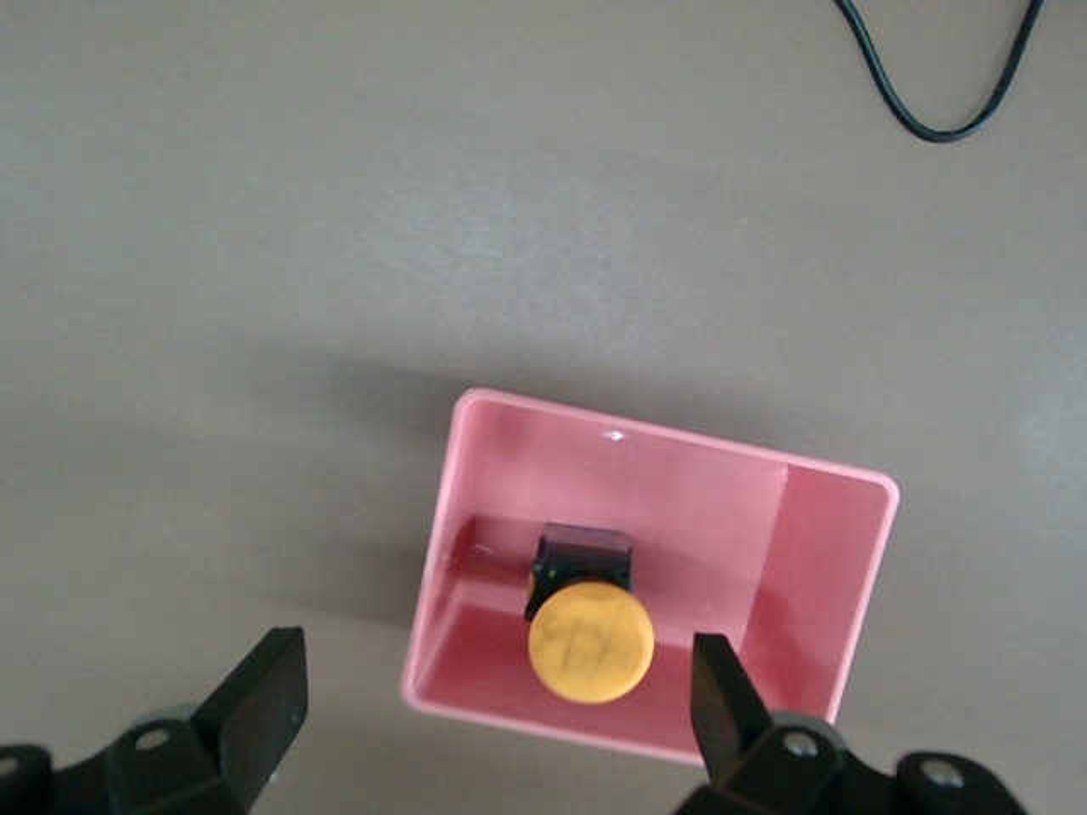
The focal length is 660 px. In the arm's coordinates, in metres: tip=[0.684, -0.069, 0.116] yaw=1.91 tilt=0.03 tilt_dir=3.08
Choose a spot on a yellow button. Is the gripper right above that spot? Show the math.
Yellow button: at (588, 646)
Where the gripper would land: (516, 527)
Error right in the picture ≈ 0.024 m
Error up in the picture ≈ -0.016 m
Picture right, in the arm's axes = (cos(yaw), sin(yaw)) = (cos(1.91), sin(1.91)) = (-0.333, 0.943)
Picture up, in the arm's axes = (-sin(yaw), cos(yaw)) = (-0.943, -0.333)
Move = error right × picture right + error up × picture up = 0.024 × (-0.333, 0.943) + (-0.016) × (-0.943, -0.333) = (0.007, 0.028) m
New position = tip + move = (0.684, -0.069) + (0.007, 0.028) = (0.691, -0.041) m
Length of the move = √(0.007² + 0.028²) = 0.029 m
Lined up (within 0.02 m)? 0.029 ≥ 0.02, so no
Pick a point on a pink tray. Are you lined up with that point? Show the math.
Pink tray: at (814, 578)
Where the gripper would land: (516, 527)
Error right in the picture ≈ 0.111 m
Error up in the picture ≈ -0.010 m
Picture right, in the arm's axes = (cos(yaw), sin(yaw)) = (cos(1.91), sin(1.91)) = (-0.333, 0.943)
Picture up, in the arm's axes = (-sin(yaw), cos(yaw)) = (-0.943, -0.333)
Move = error right × picture right + error up × picture up = 0.111 × (-0.333, 0.943) + (-0.010) × (-0.943, -0.333) = (-0.028, 0.108) m
New position = tip + move = (0.684, -0.069) + (-0.028, 0.108) = (0.656, 0.039) m
Length of the move = √((-0.028)² + 0.108²) = 0.112 m
Lined up (within 0.02 m)? 0.112 ≥ 0.02, so no
